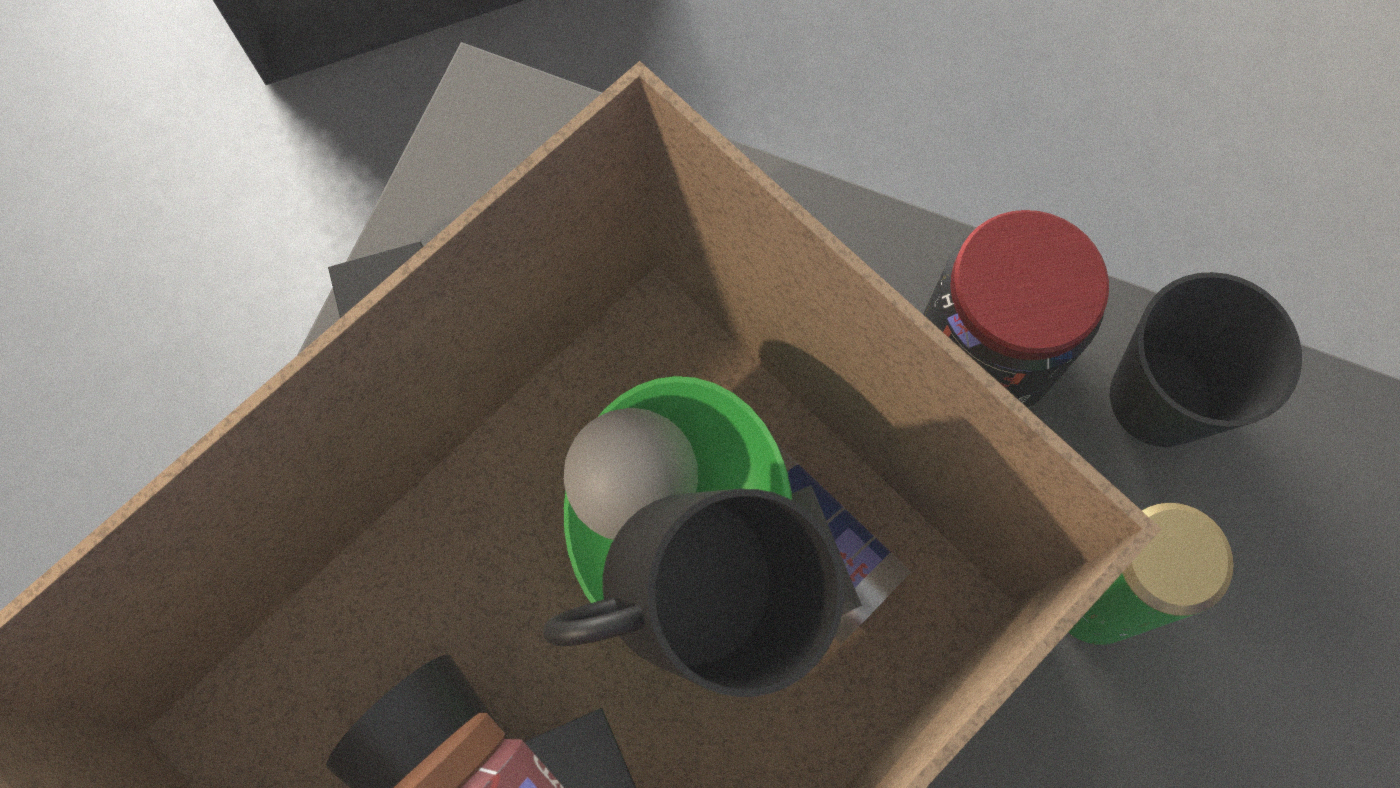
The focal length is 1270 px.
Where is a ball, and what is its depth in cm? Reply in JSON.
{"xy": [626, 467], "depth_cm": 61.9}
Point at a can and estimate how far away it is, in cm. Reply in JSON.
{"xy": [1163, 578], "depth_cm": 58.7}
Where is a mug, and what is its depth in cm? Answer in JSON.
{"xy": [718, 591], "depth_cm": 59.8}
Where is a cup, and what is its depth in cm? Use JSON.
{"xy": [1205, 361], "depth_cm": 74.3}
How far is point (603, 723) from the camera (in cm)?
59.4
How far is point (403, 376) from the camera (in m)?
0.612
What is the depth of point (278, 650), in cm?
70.7
